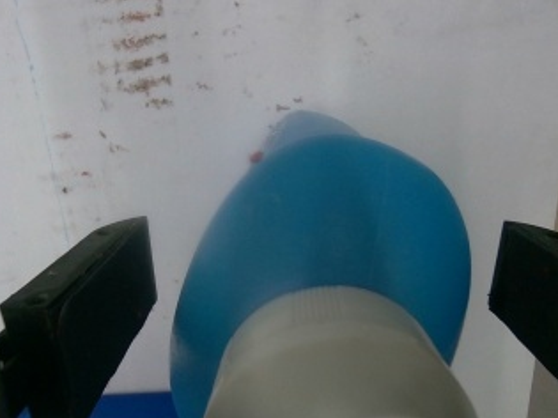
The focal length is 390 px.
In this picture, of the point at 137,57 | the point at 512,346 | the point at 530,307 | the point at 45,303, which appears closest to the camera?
the point at 45,303

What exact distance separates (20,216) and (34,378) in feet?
0.68

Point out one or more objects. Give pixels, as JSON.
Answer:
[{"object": "bottle", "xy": [330, 280]}]

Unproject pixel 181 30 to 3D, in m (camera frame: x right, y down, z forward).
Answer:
(-0.055, -0.100, 0.216)

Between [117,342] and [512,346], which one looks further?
[512,346]

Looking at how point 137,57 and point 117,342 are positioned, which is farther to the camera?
point 137,57

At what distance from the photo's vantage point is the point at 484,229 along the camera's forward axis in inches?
9.68

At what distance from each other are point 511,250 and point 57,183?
234 millimetres

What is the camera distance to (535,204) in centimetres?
24.2

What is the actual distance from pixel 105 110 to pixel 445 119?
201 millimetres

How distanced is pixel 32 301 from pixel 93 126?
18.4cm

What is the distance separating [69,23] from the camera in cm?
21.1

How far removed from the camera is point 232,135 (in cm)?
22.8

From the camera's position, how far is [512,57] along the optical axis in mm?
226

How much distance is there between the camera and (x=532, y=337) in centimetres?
8.2

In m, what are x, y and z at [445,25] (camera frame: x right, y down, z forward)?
(0.097, -0.107, 0.222)

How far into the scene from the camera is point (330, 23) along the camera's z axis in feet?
0.72

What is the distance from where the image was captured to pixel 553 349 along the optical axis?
0.248 ft
